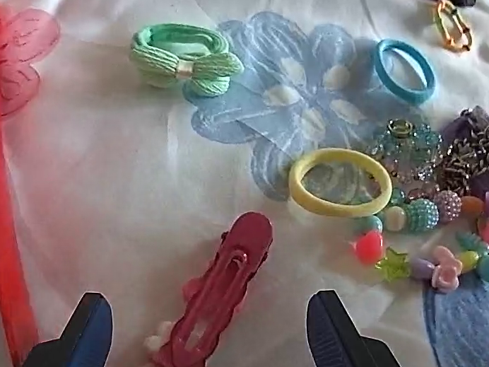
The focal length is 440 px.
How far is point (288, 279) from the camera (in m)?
0.147
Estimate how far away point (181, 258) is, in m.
0.151
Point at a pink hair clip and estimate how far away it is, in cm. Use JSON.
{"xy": [217, 293], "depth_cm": 13.8}
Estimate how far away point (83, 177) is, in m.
0.165
